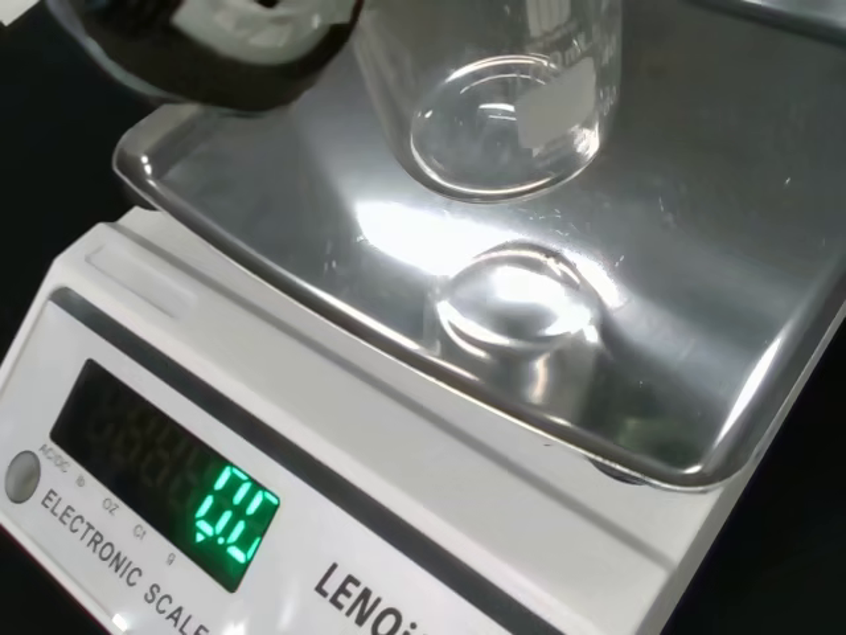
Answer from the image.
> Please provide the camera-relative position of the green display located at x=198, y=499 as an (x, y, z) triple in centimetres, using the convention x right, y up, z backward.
(-5.7, -4.5, -20.2)
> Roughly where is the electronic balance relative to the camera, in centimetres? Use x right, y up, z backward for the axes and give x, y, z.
(-1.6, -2.0, -19.5)
